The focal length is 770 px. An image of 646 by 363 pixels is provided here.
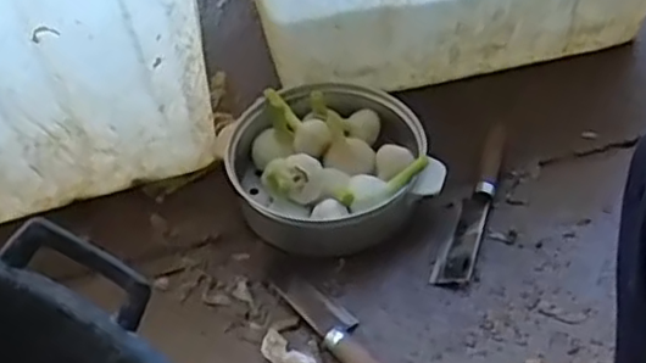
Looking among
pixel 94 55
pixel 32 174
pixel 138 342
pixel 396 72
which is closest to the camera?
pixel 138 342

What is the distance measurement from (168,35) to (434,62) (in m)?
0.36

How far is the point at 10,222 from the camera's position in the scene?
3.054ft

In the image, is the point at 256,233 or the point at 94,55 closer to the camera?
the point at 94,55

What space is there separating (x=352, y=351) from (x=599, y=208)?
35.0cm

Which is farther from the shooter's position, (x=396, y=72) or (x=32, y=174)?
(x=396, y=72)

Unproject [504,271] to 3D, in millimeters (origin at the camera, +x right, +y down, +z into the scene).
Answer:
(205, 101, 861)

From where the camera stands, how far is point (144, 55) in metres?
0.81

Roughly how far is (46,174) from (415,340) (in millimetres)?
447

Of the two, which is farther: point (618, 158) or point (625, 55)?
point (625, 55)

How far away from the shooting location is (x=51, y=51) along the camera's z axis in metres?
0.78

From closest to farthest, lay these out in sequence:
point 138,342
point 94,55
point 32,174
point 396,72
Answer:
point 138,342
point 94,55
point 32,174
point 396,72

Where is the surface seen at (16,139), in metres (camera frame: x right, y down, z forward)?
(-0.320, -0.044, 0.831)

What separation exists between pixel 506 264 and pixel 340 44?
0.33m

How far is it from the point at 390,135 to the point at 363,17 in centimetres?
14.7

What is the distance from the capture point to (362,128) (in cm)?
95.7

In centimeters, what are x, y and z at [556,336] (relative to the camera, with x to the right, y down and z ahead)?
(25.0, 16.6, 80.9)

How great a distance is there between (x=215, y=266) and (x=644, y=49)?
25.89 inches

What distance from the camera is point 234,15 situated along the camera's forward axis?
44.80 inches

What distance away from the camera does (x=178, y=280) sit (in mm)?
886

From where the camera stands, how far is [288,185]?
864mm

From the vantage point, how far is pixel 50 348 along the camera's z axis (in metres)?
0.71

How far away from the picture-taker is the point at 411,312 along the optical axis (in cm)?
83.8
